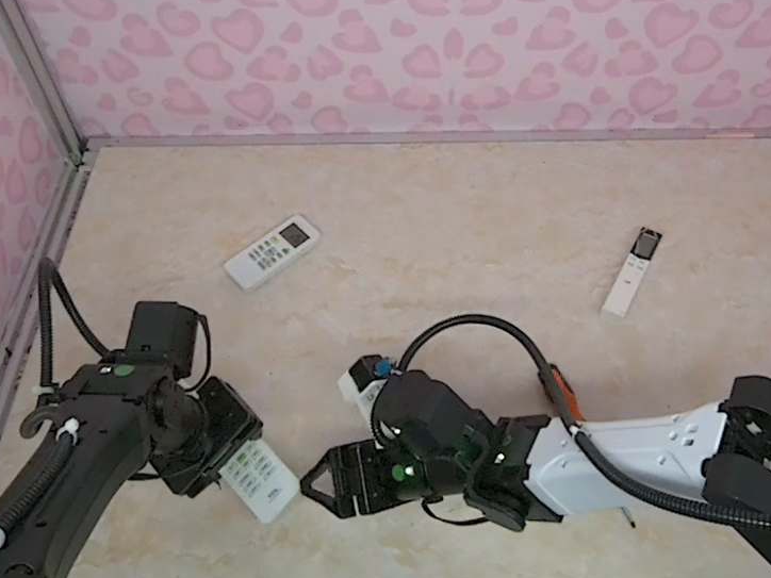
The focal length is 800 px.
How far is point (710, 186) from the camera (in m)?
1.184
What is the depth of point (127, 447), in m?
0.580
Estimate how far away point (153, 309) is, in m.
0.708
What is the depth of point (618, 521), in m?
0.864
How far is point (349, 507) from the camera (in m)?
0.758
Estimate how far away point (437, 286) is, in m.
1.061
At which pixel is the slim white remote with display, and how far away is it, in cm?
(636, 263), 106.0 cm
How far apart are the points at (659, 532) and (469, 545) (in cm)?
20.6
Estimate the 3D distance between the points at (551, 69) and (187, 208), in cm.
56.7
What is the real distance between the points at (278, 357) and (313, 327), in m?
0.059
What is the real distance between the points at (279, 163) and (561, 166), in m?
0.427
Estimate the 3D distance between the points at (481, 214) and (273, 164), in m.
0.325
